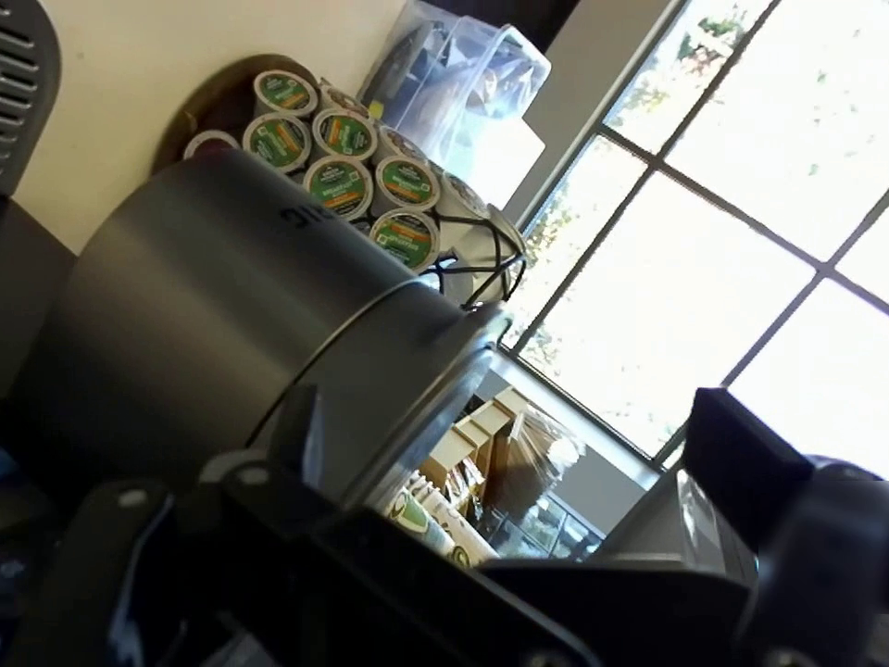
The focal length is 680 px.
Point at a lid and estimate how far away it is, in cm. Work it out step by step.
Position in the image: (338, 183)
Opposite edges: (318, 161), (367, 207)
Apparent size = √((367 − 318)² + (207 − 161)²) = 67 px
Actual size ≈ 4.8 cm
Depth = focal length × actual size ÷ apparent size = 680 × 4.8 ÷ 67 = 48.7 cm
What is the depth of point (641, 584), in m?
0.092
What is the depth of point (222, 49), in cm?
48.4
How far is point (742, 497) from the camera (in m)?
0.136
